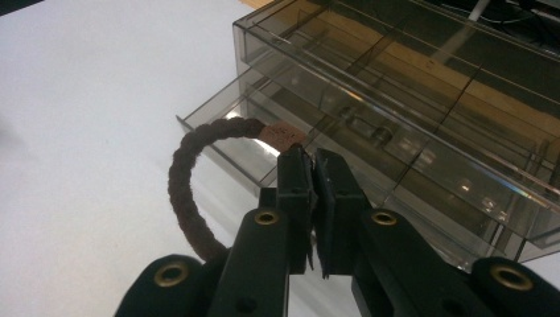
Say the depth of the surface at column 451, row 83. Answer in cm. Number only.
24.3
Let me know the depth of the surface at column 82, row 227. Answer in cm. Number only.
22.5
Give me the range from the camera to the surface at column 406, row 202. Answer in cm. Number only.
19.6
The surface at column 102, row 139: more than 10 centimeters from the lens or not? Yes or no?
Yes.
